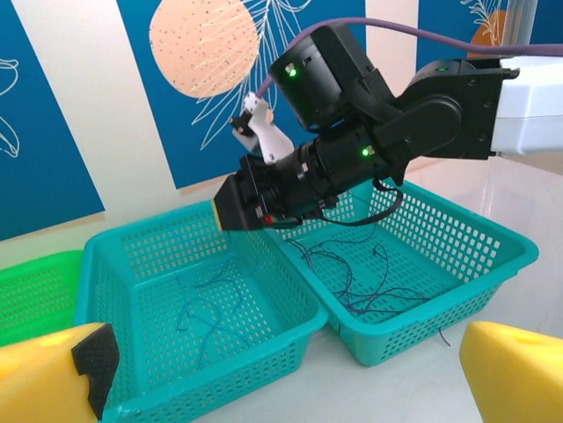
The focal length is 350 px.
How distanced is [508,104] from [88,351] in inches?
9.90

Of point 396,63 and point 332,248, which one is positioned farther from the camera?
point 396,63

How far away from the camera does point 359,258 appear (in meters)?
0.571

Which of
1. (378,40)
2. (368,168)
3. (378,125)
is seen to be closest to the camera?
(378,125)

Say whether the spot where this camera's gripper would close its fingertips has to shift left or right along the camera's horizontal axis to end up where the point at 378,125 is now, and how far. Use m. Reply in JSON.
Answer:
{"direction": "right", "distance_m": 0.070}

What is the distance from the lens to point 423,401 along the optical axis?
14.31 inches

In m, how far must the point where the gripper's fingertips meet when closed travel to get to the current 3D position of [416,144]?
0.191

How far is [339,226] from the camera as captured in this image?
65.8cm

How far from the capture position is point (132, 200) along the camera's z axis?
60.0cm

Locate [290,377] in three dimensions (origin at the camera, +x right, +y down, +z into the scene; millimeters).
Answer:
(10, 197, 408)

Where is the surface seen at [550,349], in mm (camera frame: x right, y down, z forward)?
(57, 29, 73)

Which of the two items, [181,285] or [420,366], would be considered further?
[181,285]

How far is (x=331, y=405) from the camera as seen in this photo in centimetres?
37.3

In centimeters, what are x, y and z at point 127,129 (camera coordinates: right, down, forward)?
(-24.7, -13.0, 55.1)

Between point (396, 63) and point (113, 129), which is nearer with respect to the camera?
point (113, 129)

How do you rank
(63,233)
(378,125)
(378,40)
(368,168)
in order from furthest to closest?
(378,40)
(63,233)
(368,168)
(378,125)

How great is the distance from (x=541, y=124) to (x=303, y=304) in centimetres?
28.4

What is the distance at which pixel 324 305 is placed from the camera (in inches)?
14.16

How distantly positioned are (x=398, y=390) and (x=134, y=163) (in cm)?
50.7

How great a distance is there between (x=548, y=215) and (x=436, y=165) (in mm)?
279

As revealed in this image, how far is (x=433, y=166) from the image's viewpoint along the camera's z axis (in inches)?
32.93

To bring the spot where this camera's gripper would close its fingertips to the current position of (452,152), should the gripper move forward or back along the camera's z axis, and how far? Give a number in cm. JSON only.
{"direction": "forward", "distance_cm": 14.7}

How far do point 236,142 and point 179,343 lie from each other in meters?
0.350

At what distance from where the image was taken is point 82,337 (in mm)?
82

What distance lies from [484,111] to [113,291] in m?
0.513

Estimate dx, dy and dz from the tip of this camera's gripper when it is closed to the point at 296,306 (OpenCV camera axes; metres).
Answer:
(0.015, 0.081, 0.328)

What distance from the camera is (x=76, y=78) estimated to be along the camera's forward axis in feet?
1.631
